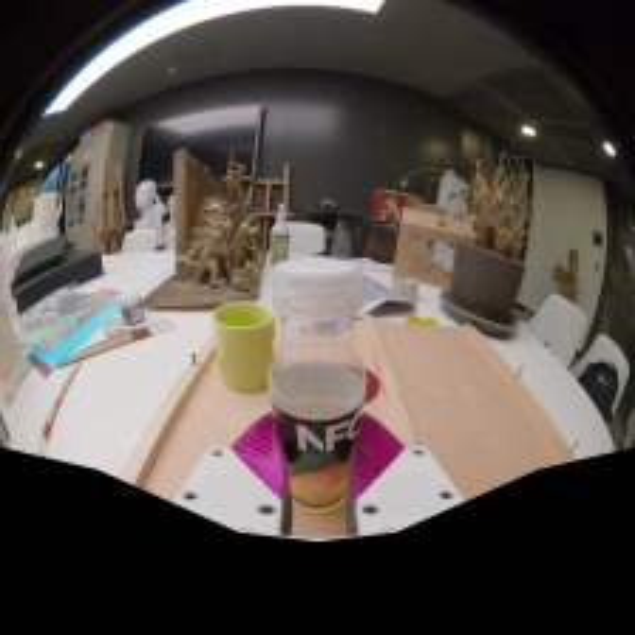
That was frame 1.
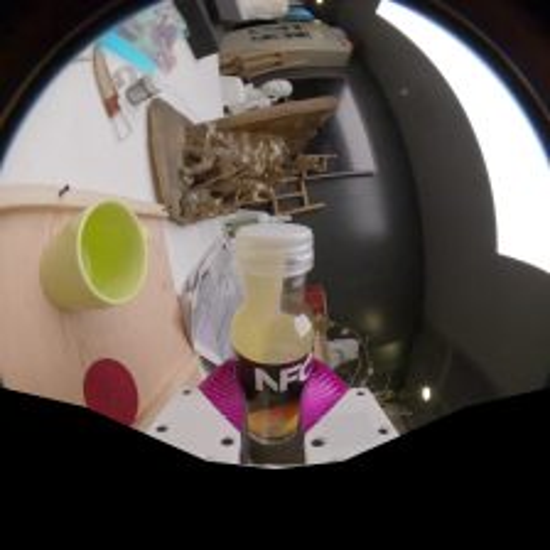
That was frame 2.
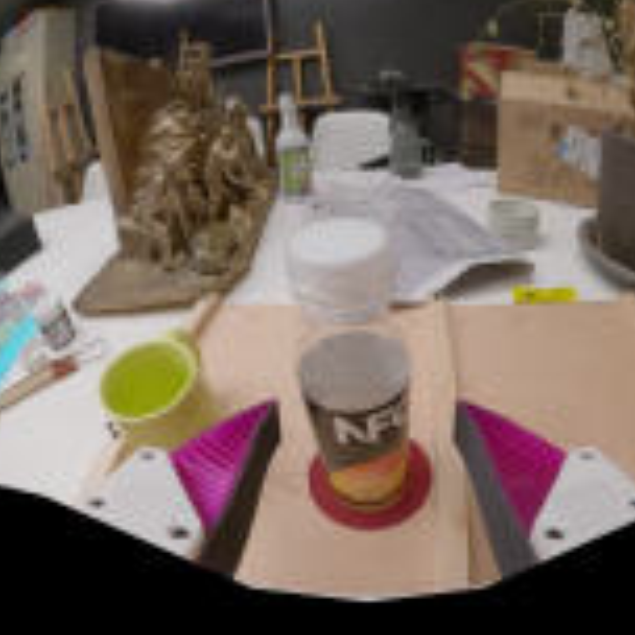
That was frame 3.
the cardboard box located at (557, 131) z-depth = 53.1 centimeters.
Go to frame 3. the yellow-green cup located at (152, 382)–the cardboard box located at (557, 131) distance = 77.1 centimeters.
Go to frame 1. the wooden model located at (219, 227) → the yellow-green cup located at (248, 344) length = 38.2 centimeters.
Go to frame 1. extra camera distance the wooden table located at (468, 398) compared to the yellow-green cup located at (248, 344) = 4.3 centimeters.
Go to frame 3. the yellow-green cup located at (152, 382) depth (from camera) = 26.8 centimeters.
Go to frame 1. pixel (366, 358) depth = 40.4 centimeters.
